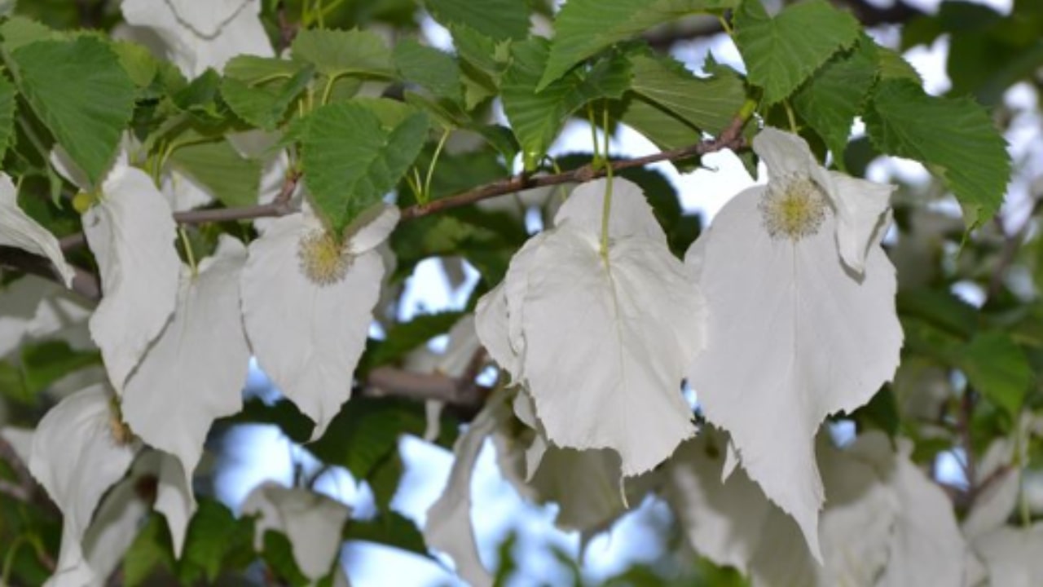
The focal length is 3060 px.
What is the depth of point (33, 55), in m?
1.090
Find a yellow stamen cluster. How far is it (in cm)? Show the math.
Position in the image: (793, 208)
Endpoints: (760, 213), (828, 203)
Apparent size = √((828 − 760)² + (213 − 203)²) = 69 px
True size ≈ 2.4 cm
Depth = focal length × true size ÷ apparent size = 3060 × 2.4 ÷ 69 = 106.4 cm
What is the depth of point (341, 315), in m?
1.158
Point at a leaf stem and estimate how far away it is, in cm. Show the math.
Position in the image: (433, 165)
Endpoints: (424, 200), (446, 129)
Apparent size = √((446 − 424)² + (200 − 129)²) = 74 px
True size ≈ 2.7 cm
Depth = focal length × true size ÷ apparent size = 3060 × 2.7 ÷ 74 = 111.6 cm
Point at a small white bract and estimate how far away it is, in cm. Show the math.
Position in the image: (600, 327)
Endpoints: (578, 187), (626, 475)
Apparent size = √((626 − 578)² + (475 − 187)²) = 292 px
True size ≈ 10.2 cm
Depth = focal length × true size ÷ apparent size = 3060 × 10.2 ÷ 292 = 106.9 cm
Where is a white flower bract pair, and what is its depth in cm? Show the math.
Position in the image: (795, 316)
Endpoints: (804, 144), (811, 549)
Apparent size = √((811 − 804)² + (549 − 144)²) = 405 px
True size ≈ 14.3 cm
Depth = focal length × true size ÷ apparent size = 3060 × 14.3 ÷ 405 = 108.0 cm
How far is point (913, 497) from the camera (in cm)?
142.0
